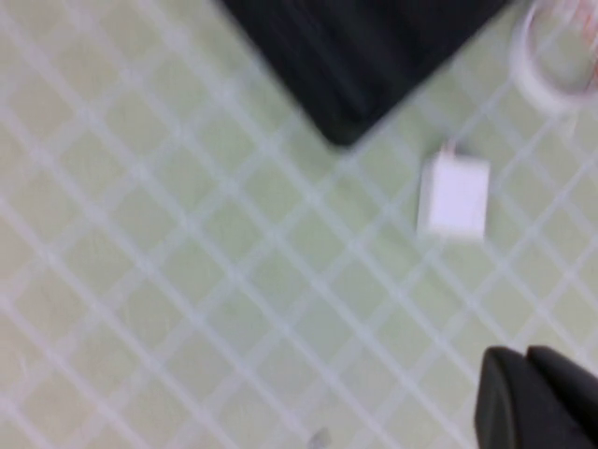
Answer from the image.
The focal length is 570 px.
The white charger @ (454,198) or the spot at pixel (558,423), which one's closer?
The spot at pixel (558,423)
What depth does the camera see the spot at pixel (525,102) at?
48.0 centimeters
Is the tape roll @ (551,56) at a shallower depth than the spot at pixel (177,410)?
No
86 centimeters: is the green gridded worktop @ (187,280) farther than that from the camera?
No
The spot at pixel (220,387) — depth?
39.4 centimeters
